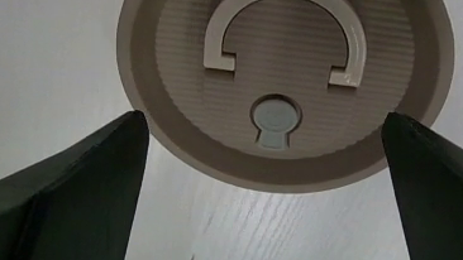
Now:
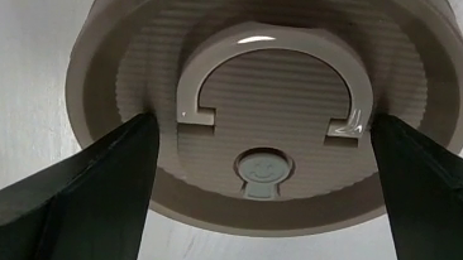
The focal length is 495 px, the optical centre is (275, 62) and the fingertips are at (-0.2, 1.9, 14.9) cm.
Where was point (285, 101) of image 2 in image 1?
[293, 47]
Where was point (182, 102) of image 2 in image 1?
[209, 47]
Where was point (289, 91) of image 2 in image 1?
[297, 37]
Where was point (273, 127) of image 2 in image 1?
[284, 73]
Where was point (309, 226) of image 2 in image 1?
[316, 182]
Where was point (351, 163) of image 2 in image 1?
[351, 113]
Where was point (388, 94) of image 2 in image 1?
[381, 46]
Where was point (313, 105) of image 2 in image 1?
[317, 51]
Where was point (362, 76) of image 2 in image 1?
[357, 25]
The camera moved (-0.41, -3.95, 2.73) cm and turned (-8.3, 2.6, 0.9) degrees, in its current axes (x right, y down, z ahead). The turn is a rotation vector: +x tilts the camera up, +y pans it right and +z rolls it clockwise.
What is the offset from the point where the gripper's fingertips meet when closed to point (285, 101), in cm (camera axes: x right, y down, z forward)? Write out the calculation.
Same point in image 1: (293, 47)
Lens distortion: small
Without the rotation = (293, 47) rotated by (8.3, -2.6, -0.9) degrees = (270, -26)
Disparity in y = -26 - 101 = -127 px
Pixels from centre = -26 - 62 = -88 px
Depth = (focal length × move down - pixels from centre × move ahead) / disparity = (495 × (-3.95) - (-88) × 2.73) / (-127) = (-1955.25 - (-240.24)) / (-127) = -1715.01 / (-127) = 13.5 cm
Right of the camera = (x - centre x) × depth / focal length = (285 - 275) × 13.5 / 495 = 0.3 cm
Down from the camera = (y - centre y) × depth / focal length = (101 - 62) × 13.5 / 495 = 1.1 cm
From the fingertips = (right, down, depth) - fingertips = (0.3, 1.1, 13.5) - (-0.2, 1.9, 14.9) = (0.5, -0.8, -1.4) cm
Between the fingers? maybe
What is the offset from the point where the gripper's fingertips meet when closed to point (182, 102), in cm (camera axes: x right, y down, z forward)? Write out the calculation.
Same point in image 1: (209, 47)
Lens distortion: small
Without the rotation = (209, 47) rotated by (8.3, -2.6, -0.9) degrees = (184, -25)
Disparity in y = -25 - 102 = -127 px
Pixels from centre = -25 - 62 = -87 px
Depth = (focal length × move down - pixels from centre × move ahead) / disparity = (495 × (-3.95) - (-87) × 2.73) / (-127) = (-1955.25 - (-237.51)) / (-127) = -1717.74 / (-127) = 13.5 cm
Right of the camera = (x - centre x) × depth / focal length = (182 - 275) × 13.5 / 495 = -2.5 cm
Down from the camera = (y - centre y) × depth / focal length = (102 - 62) × 13.5 / 495 = 1.1 cm
From the fingertips = (right, down, depth) - fingertips = (-2.5, 1.1, 13.5) - (-0.2, 1.9, 14.9) = (-2.3, -0.8, -1.4) cm
Between the fingers? maybe
